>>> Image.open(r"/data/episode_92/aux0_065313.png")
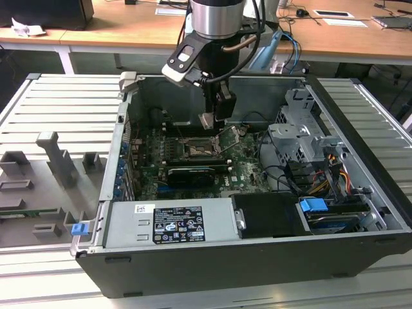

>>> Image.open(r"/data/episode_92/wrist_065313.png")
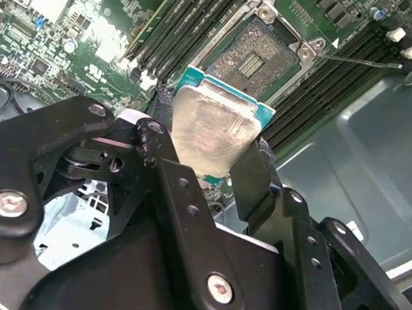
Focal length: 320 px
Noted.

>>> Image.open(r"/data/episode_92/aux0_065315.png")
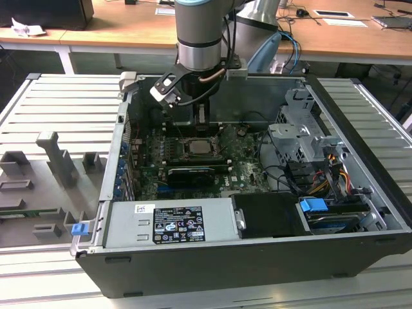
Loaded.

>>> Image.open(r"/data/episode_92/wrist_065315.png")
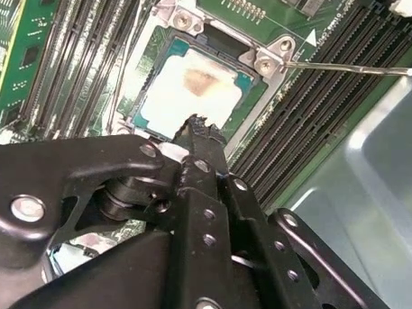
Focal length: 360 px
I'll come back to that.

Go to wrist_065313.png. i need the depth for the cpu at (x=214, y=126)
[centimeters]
14.5

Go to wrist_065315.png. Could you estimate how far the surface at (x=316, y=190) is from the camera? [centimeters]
22.0

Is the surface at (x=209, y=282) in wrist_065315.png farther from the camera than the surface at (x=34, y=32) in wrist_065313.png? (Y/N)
N.

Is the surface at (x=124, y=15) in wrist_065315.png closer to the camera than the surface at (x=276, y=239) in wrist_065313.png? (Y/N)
N.

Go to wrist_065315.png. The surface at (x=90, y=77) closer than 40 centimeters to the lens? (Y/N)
Y.

